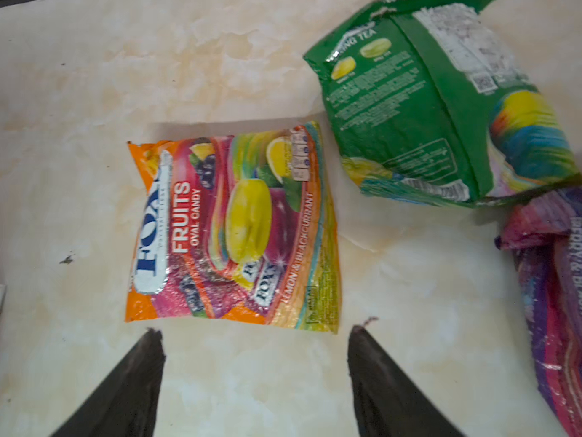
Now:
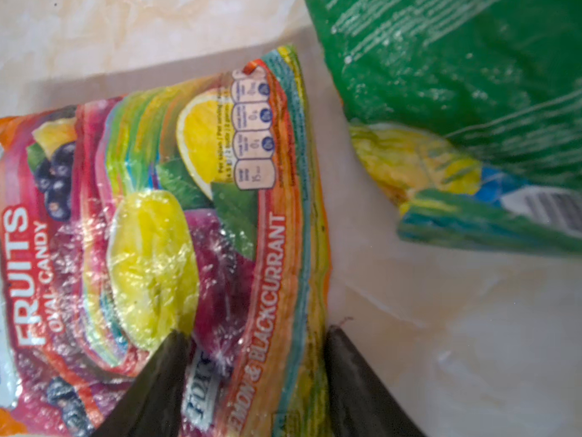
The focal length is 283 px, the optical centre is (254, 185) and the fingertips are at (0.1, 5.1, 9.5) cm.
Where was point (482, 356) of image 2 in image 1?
[399, 263]
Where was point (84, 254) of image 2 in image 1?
[216, 206]
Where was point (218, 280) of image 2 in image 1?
[283, 219]
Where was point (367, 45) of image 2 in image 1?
[350, 124]
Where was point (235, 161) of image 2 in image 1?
[292, 168]
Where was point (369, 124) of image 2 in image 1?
[350, 157]
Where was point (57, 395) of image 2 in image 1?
[186, 285]
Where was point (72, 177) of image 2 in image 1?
[215, 169]
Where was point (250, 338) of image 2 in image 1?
[296, 248]
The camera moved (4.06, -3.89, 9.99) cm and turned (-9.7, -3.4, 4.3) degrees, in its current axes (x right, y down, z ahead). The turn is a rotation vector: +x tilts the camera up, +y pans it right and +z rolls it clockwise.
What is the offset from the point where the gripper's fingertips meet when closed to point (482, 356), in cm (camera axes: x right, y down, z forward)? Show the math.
Same point in image 1: (399, 263)
Lens distortion: small
Corrected for the turn = (399, 263) rotated by (9.7, 3.4, -4.3) degrees = (420, 203)
Shift in y = 203 - 356 = -153 px
Pixels from centre = 203 - 185 = 18 px
Depth = (focal length × move down - pixels from centre × move ahead) / shift = (283 × (-3.89) - 18 × 9.99) / (-153) = (-1100.87 - 179.82) / (-153) = -1280.69 / (-153) = 8.4 cm
Right of the camera ≈ 6.8 cm
Down from the camera ≈ 4.7 cm
From the fingertips = (right, down, depth) - fingertips = (6.8, 4.7, 8.4) - (0.1, 5.1, 9.5) = (6.7, -0.4, -1.1) cm
Between the fingers? no
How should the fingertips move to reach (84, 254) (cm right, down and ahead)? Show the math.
Same point in image 1: (216, 206)
Lens distortion: small
Corrected for the turn = (216, 206) rotated by (9.7, 3.4, -4.3) degrees = (233, 160)
Shift in x = 233 - 84 = 149 px
Pixels from centre = 233 - 254 = -21 px
Depth = (focal length × move right - pixels from centre × move ahead) / shift = (283 × 4.06 - (-21) × 9.99) / 149 = (1148.98 - (-209.79)) / 149 = 1358.77 / 149 = 9.1 cm
Right of the camera = (x - centre x) × depth / focal length = (84 - 254) × 9.1 / 283 = -5.5 cm
Down from the camera = (y - centre y) × depth / focal length = (254 - 185) × 9.1 / 283 = 2.2 cm
From the fingertips = (right, down, depth) - fingertips = (-5.5, 2.2, 9.1) - (0.1, 5.1, 9.5) = (-5.6, -2.9, -0.4) cm
Between the fingers? no
